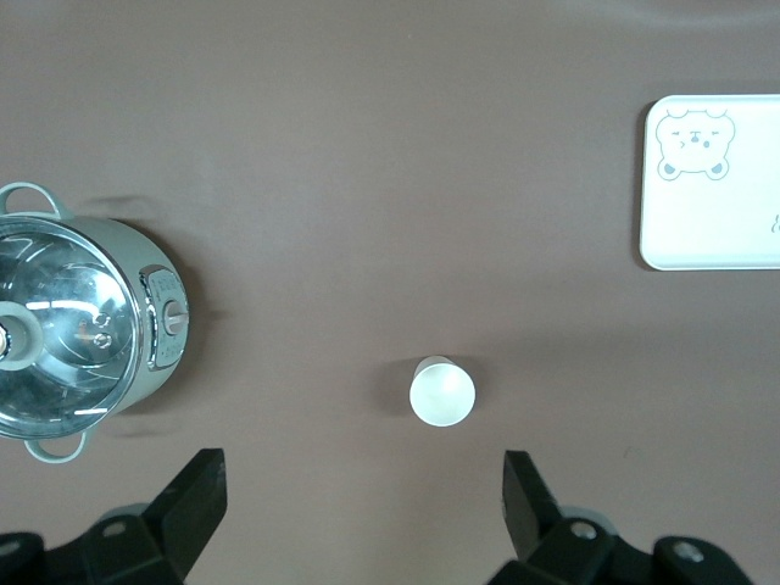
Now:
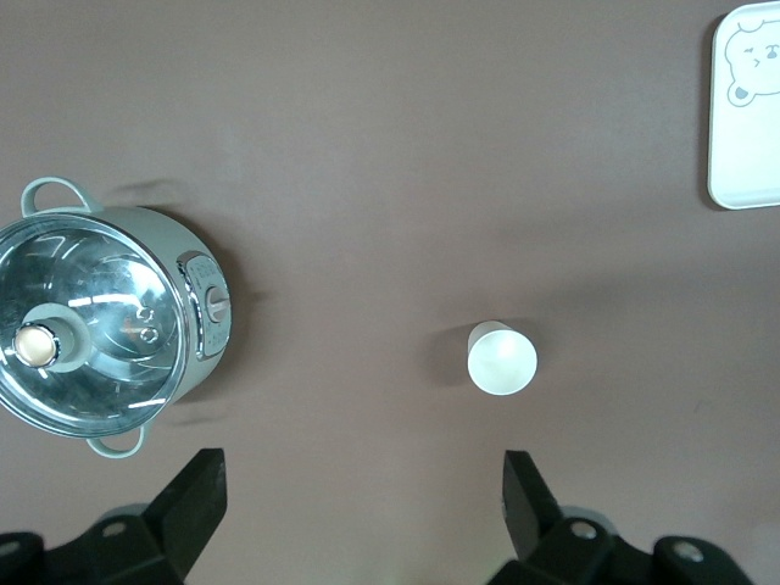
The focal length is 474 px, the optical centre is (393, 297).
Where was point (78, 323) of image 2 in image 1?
[33, 323]
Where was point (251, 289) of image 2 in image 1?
[211, 307]
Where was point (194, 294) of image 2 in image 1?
[152, 306]
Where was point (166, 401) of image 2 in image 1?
[110, 409]
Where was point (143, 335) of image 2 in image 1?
[96, 340]
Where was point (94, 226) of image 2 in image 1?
[62, 232]
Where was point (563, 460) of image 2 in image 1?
[498, 496]
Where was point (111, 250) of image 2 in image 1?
[76, 257]
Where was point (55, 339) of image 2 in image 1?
[7, 336]
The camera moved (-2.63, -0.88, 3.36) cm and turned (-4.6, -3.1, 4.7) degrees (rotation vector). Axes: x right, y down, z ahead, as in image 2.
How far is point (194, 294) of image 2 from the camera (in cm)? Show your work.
Same point in image 1: (152, 306)
Lens distortion: small
With the camera's turn undone = (152, 306) rotated by (4.6, 3.1, -4.7) degrees = (183, 286)
Shift in x = 183 - 194 = -11 px
Pixels from centre = 183 - 393 = -210 px
Depth = (focal length × move right - pixels from centre × move ahead) / shift = (474 × (-2.63) - (-210) × 3.36) / (-11) = (-1246.62 - (-705.6)) / (-11) = -541.02 / (-11) = 49.2 cm
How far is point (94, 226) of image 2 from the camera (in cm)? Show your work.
Same point in image 1: (62, 232)
Lens distortion: small
With the camera's turn undone = (62, 232) rotated by (4.6, 3.1, -4.7) degrees = (90, 222)
Shift in x = 90 - 94 = -4 px, too small to triangulate
Depth ≈ 46.7 cm
